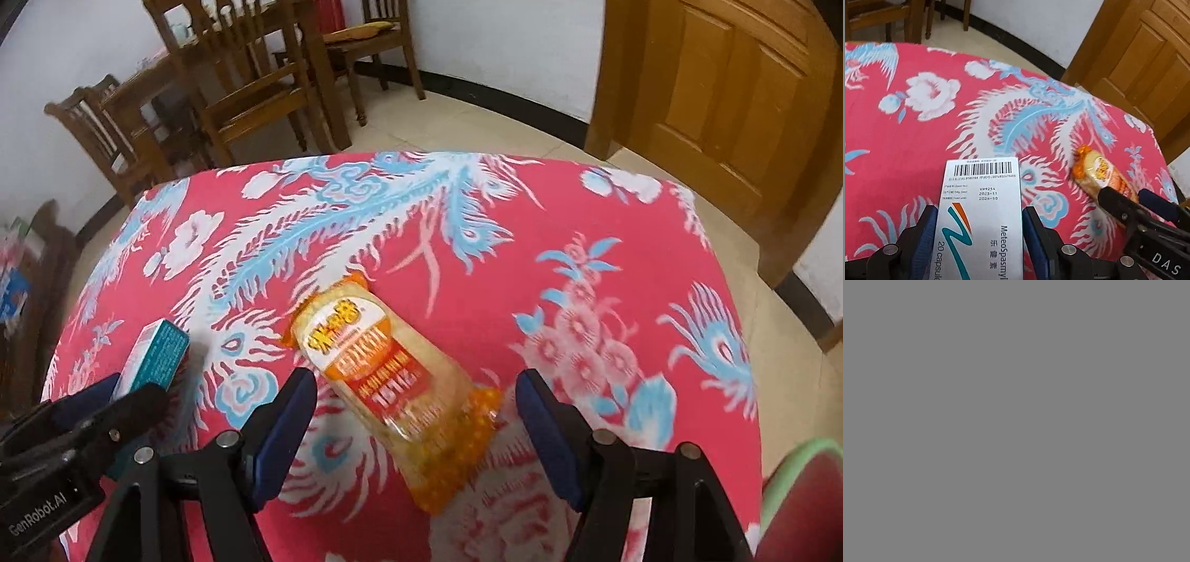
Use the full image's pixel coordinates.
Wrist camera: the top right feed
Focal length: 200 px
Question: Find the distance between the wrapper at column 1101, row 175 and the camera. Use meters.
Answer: 0.18 meters

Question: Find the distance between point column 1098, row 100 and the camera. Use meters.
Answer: 0.32 meters

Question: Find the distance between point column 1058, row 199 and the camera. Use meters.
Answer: 0.17 meters

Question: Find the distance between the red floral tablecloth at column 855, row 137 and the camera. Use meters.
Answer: 0.13 meters

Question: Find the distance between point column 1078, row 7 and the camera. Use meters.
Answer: 1.08 meters

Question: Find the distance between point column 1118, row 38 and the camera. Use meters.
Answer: 1.20 meters

